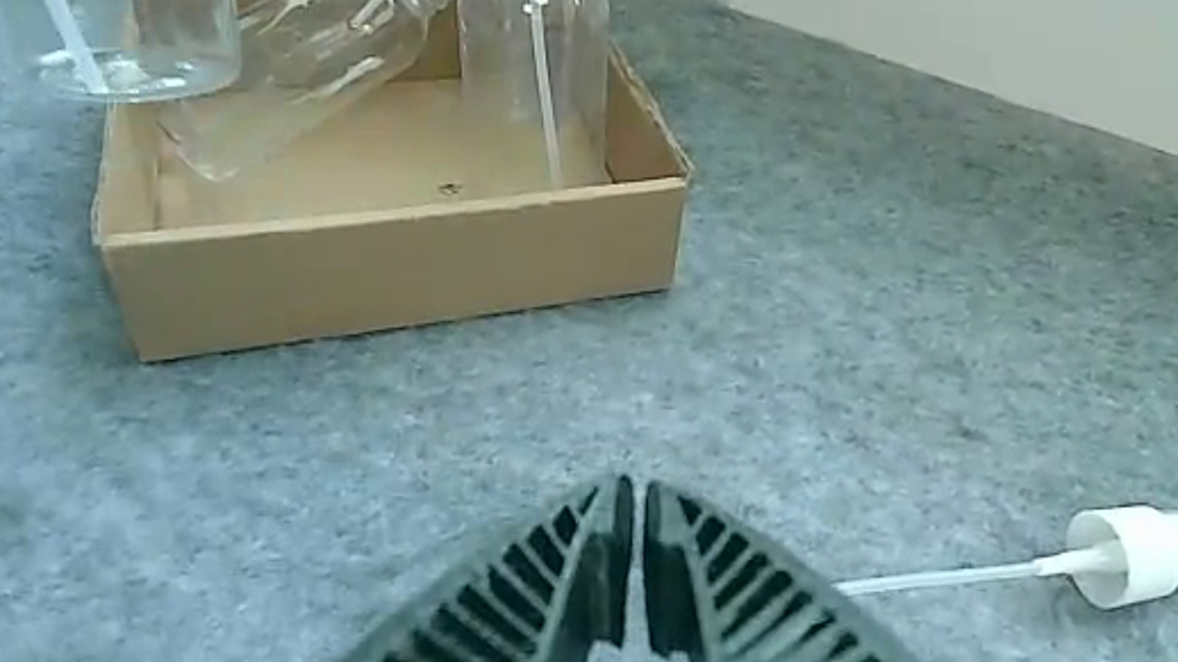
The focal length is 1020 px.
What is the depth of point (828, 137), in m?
0.41
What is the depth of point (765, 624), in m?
0.10
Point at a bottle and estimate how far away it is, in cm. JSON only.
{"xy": [344, 30], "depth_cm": 35.5}
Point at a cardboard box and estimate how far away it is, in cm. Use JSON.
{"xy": [383, 224], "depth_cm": 26.7}
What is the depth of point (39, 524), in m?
0.23
